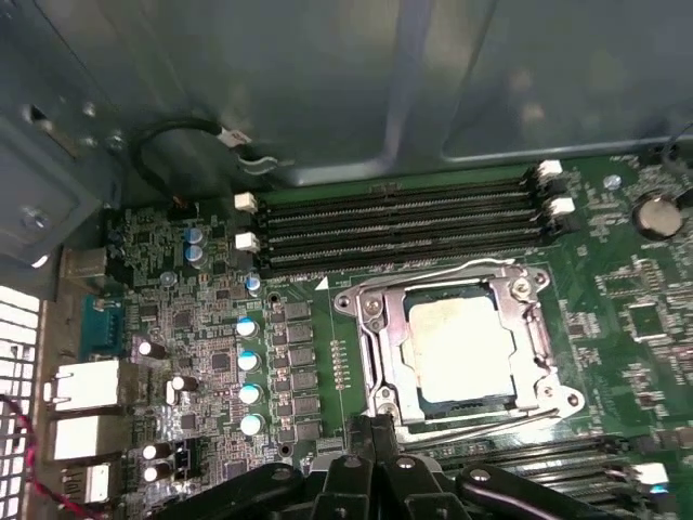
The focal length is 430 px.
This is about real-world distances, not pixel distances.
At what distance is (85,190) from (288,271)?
0.089 m

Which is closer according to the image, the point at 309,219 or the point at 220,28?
the point at 220,28

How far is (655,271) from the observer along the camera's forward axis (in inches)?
8.18

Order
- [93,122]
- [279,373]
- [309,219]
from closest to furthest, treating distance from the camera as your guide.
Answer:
[93,122] < [279,373] < [309,219]

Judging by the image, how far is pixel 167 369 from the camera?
192 millimetres

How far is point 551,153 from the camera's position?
8.71 inches

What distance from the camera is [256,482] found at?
99mm

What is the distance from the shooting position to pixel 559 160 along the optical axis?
0.229 meters

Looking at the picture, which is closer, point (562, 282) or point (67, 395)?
point (67, 395)

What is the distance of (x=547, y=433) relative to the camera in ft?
0.599

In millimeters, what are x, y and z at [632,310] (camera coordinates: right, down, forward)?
(137, 21, 202)

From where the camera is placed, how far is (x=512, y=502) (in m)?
0.096

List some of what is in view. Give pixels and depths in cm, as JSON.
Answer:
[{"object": "cpu", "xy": [461, 348], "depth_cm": 18.8}, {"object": "green motherboard", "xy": [206, 325], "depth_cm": 19.9}]

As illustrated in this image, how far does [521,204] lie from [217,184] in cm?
15.2

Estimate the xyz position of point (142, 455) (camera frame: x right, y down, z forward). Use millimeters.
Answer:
(-82, 76, 171)

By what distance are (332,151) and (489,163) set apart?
8.3cm

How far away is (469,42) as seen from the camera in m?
0.149

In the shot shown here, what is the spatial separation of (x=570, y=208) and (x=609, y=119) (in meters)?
0.048
